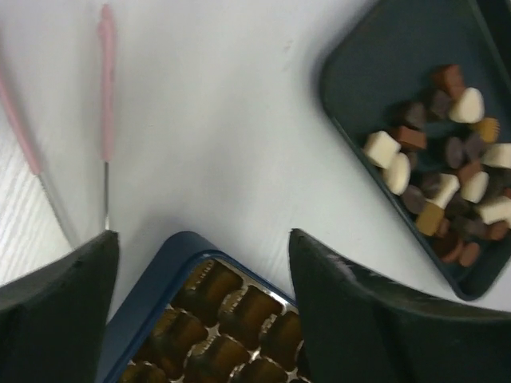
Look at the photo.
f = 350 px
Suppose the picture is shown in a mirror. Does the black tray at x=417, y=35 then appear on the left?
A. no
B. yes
B

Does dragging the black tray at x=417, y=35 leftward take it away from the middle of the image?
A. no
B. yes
A

